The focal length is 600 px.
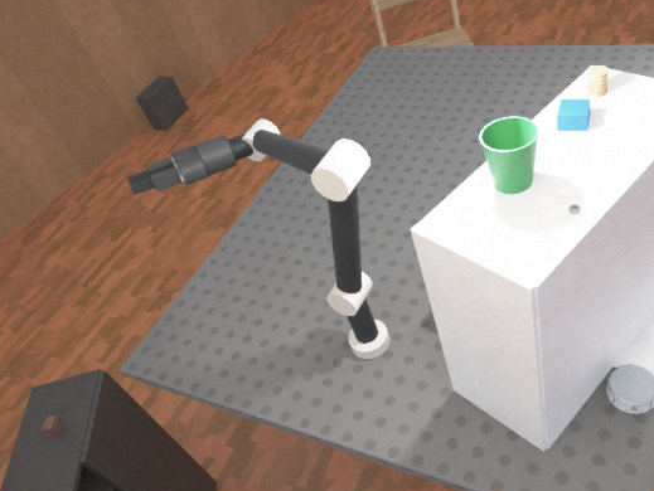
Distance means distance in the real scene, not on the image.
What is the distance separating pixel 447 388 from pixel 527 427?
0.194m

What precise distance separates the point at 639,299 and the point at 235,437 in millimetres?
1642

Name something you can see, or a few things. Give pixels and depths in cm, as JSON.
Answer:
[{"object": "can", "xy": [633, 389], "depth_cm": 100.2}, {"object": "cylinder", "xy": [597, 81], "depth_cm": 92.6}, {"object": "block", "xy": [573, 115], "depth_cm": 88.7}, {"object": "cup", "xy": [516, 163], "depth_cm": 79.7}]

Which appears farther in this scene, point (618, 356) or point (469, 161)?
point (469, 161)

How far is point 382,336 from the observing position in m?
1.249

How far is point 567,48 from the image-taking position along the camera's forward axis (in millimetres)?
1884

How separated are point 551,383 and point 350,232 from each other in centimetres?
39.8

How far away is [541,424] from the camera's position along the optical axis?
94.6cm

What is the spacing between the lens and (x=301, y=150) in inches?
40.65

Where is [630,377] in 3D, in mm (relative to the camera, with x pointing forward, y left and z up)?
(1020, -541, -234)

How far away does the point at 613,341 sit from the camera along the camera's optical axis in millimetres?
1018

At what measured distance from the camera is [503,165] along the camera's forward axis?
805 mm

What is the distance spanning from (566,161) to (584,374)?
0.372m

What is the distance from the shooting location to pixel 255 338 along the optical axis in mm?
1401

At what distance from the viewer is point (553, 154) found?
34.70 inches

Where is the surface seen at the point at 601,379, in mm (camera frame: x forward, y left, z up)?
(1062, -507, -248)
